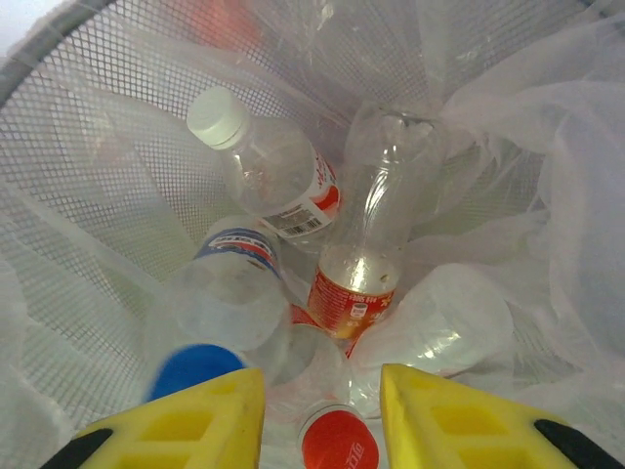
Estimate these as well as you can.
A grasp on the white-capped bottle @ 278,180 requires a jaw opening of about 0.055 metres.
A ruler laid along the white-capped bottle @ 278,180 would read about 0.104 metres.
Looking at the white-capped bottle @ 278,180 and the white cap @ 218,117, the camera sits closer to the white cap.
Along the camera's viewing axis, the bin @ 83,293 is 0.189 metres out.
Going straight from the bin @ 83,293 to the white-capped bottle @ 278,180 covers 0.115 metres.
